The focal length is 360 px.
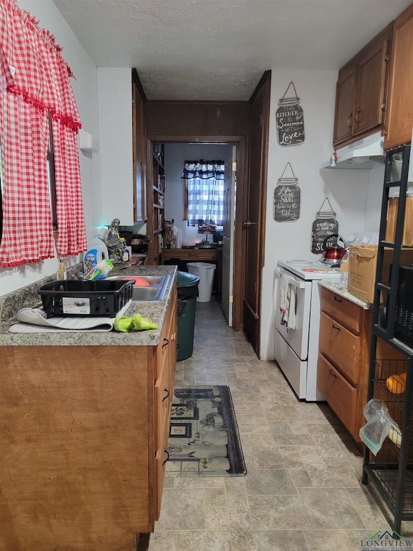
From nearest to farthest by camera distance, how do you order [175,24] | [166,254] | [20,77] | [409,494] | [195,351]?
[20,77] → [409,494] → [175,24] → [195,351] → [166,254]

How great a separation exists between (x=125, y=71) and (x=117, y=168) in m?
0.73

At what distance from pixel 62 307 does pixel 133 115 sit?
2.05 meters

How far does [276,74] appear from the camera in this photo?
2850mm

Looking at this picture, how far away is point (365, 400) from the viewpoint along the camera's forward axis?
1.92 meters

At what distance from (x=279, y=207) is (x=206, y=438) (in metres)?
1.86

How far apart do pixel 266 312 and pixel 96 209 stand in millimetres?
1654

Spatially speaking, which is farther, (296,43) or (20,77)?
(296,43)

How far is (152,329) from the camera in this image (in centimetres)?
123

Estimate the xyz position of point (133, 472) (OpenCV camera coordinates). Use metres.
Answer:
(-0.26, 0.69, 1.27)

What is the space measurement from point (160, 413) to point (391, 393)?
1.10 m

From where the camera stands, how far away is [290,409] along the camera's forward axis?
7.93 feet

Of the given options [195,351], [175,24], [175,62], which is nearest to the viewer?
[175,24]

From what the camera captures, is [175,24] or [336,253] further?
[336,253]

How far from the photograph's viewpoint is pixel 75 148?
1938 millimetres

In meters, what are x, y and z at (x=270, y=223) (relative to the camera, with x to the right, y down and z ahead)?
(0.53, -0.44, 3.03)

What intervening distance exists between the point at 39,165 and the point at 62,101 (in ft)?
1.47

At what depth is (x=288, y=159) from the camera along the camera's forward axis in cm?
296

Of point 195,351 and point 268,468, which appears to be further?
point 195,351

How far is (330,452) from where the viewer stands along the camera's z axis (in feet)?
6.51

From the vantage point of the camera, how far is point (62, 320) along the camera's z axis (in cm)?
130

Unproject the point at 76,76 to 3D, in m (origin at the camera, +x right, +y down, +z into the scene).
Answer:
(-0.81, -1.23, 2.24)

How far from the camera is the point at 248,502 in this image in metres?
1.63
